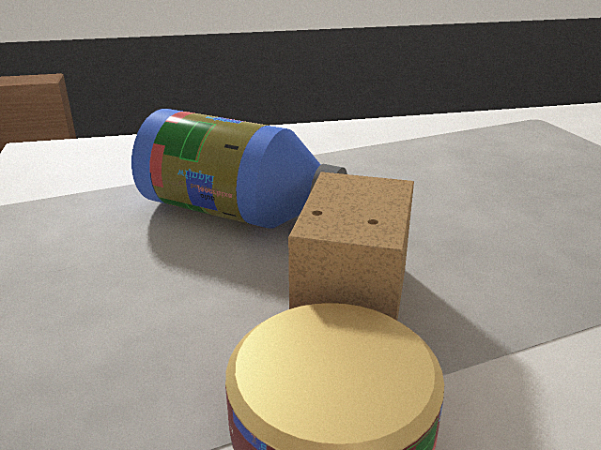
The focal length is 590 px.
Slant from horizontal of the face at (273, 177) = 68°
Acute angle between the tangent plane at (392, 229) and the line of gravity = 90°
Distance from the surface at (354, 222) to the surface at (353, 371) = 7.8 centimetres
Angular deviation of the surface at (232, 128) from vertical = 79°
